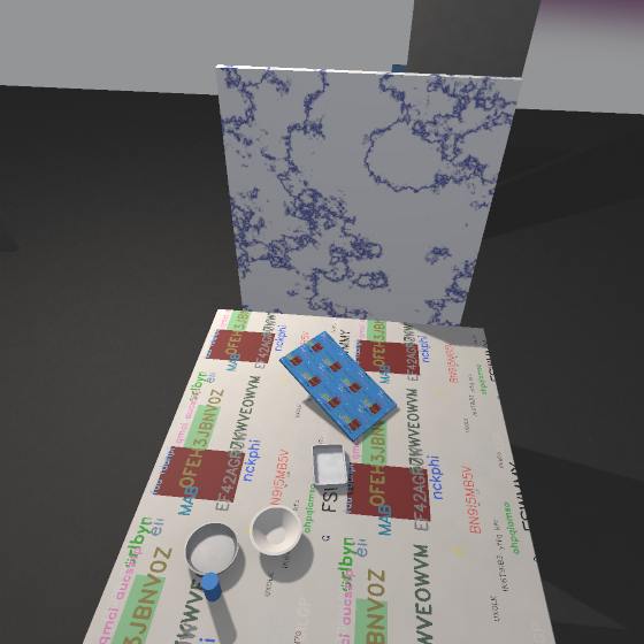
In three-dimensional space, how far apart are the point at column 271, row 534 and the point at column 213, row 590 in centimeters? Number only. 13
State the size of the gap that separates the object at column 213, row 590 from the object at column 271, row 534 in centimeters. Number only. 7
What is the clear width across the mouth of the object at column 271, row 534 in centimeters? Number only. 8
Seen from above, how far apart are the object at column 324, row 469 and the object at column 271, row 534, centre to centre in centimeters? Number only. 16
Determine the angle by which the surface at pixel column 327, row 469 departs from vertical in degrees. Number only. 90
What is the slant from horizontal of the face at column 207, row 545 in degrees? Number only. 0
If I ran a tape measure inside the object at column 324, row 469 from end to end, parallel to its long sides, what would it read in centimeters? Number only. 8
